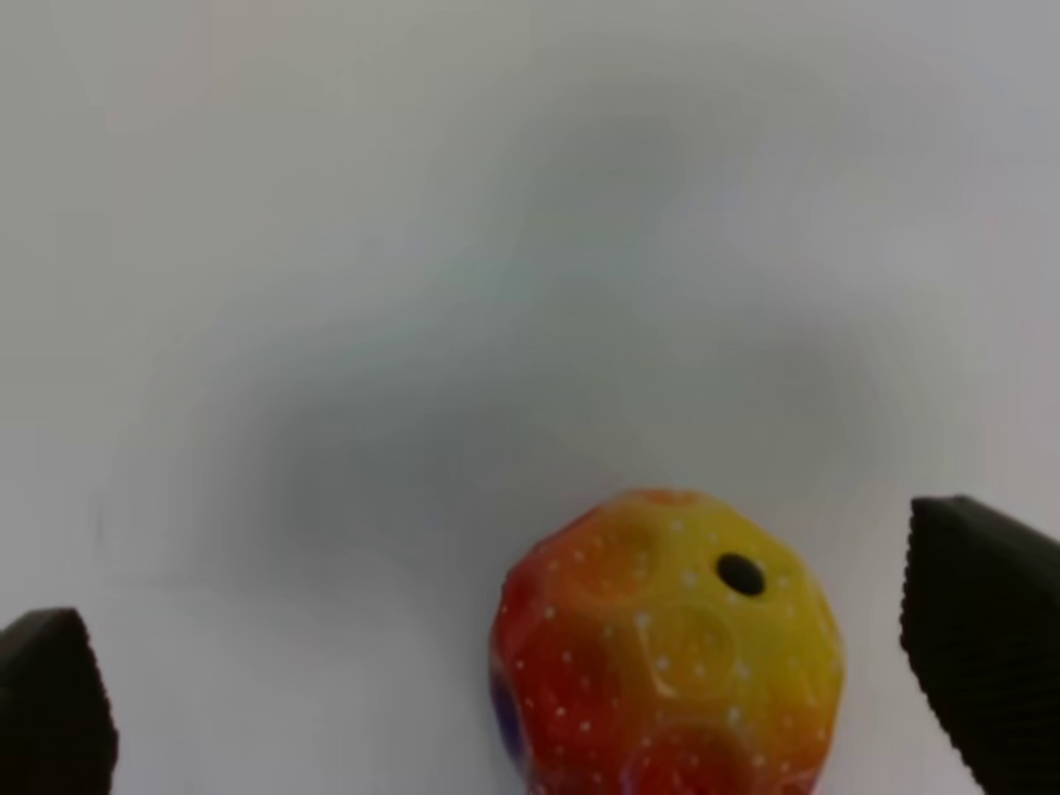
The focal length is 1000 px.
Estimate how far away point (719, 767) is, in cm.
16.0
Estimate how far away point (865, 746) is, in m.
0.204
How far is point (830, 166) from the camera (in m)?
0.266
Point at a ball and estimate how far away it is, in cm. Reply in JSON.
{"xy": [668, 646], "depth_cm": 16.3}
